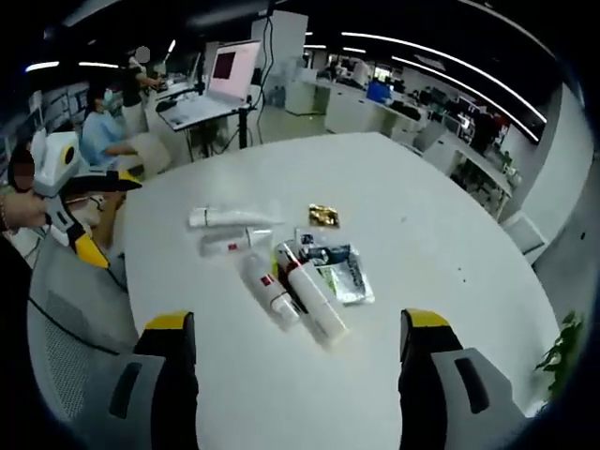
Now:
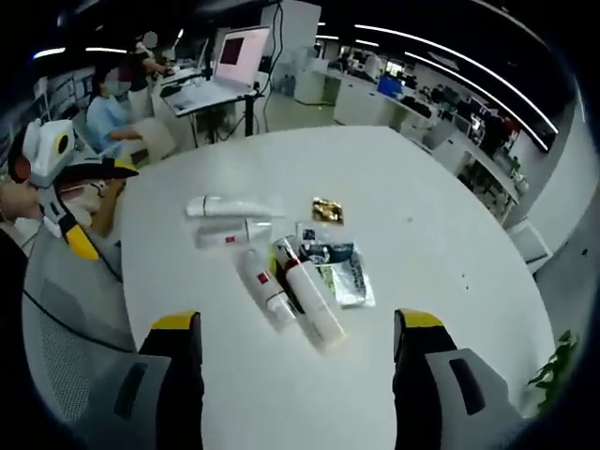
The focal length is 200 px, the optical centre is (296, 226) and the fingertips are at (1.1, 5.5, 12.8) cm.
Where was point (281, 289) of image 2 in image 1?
[284, 290]
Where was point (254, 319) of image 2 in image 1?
[258, 320]
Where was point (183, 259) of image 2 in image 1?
[187, 267]
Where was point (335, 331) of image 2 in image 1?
[337, 327]
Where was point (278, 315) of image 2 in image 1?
[283, 315]
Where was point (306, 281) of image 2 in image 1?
[308, 282]
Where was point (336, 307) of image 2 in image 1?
[337, 304]
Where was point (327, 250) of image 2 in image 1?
[325, 253]
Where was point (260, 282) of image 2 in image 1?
[263, 285]
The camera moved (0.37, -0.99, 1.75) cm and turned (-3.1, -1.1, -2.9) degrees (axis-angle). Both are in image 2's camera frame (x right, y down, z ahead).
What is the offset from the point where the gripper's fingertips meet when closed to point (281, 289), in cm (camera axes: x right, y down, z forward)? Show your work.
Same point in image 1: (284, 290)
Lens distortion: small
Without the rotation = (284, 290) rotated by (3.1, 1.1, 2.9) degrees = (285, 278)
Disparity in y = 278 - 289 = -11 px
Pixels from centre = 278 - 226 = 52 px
Depth = (focal length · move down - pixels from centre · move ahead) / disparity = (200 · (-0.99) - 52 · 1.75) / (-11) = (-198 - 91) / (-11) = -289 / (-11) = 26.3 cm
Right of the camera ≈ -2.1 cm
Down from the camera ≈ 8.6 cm
Offset = (right, down, depth) - fingertips = (-2.1, 8.6, 26.3) - (1.1, 5.5, 12.8) = (-3.2, 3.1, 13.5) cm
If I closed now, would that point be between the fingertips? no
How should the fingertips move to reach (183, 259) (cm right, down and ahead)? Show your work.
Same point in image 1: (187, 267)
Lens distortion: too large to triangulate
Estimated depth ≈ 29.0 cm
Right of the camera ≈ -18.9 cm
Down from the camera ≈ 5.4 cm
Offset = (right, down, depth) - fingertips = (-18.9, 5.4, 29.0) - (1.1, 5.5, 12.8) = (-20.0, -0.1, 16.2) cm
If I closed now, would that point be between the fingertips? no
